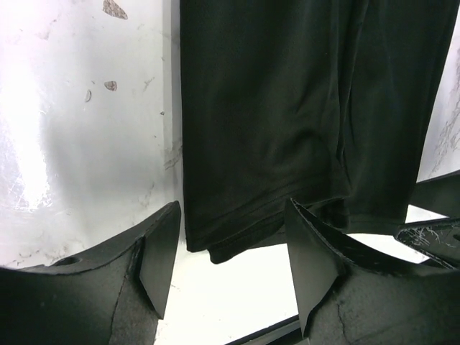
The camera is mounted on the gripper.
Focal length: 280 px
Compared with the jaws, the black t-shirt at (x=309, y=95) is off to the right.
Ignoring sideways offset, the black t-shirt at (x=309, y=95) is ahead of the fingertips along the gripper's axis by 76 mm.
